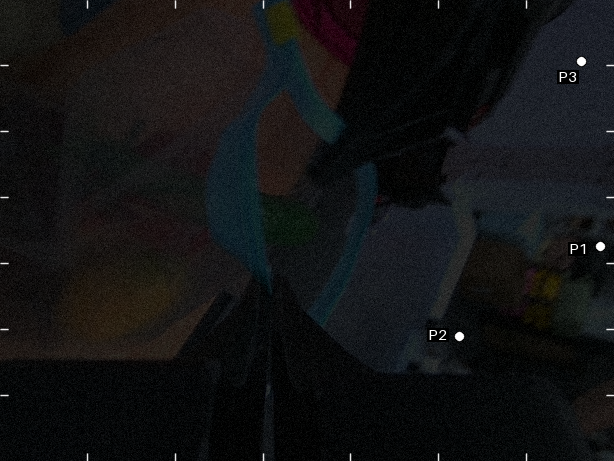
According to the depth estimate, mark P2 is 382.8cm from the camera.
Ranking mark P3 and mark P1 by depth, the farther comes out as mark P1.
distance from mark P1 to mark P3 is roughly 369.5cm
